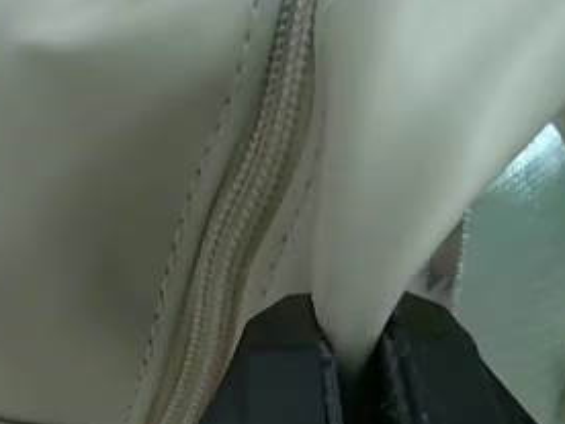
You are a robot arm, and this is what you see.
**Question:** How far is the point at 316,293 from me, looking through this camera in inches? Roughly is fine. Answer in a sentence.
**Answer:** The point at 316,293 sits 3 inches from the camera.

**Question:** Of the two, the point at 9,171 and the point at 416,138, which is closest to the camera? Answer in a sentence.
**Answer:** Weighing the point at 9,171 against the point at 416,138 for camera distance, the nearer is the point at 416,138.

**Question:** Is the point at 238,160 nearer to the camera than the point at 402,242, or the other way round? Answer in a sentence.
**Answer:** The point at 402,242 and the point at 238,160 differ in depth, and the closer of them is the point at 402,242.

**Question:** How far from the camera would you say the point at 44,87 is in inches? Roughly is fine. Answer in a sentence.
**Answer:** Seen from the camera, the point at 44,87 lies at a depth of 4 inches.

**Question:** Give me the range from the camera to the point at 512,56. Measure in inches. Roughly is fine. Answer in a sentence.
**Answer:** Measured from the camera, the point at 512,56 is 4 inches away.

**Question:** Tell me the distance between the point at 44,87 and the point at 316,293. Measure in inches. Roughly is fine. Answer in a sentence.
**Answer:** The distance from the point at 44,87 to the point at 316,293 is 2 inches.

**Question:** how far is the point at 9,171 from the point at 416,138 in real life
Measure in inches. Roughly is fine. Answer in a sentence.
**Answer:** The distance from the point at 416,138 to the point at 9,171 is 2 inches.

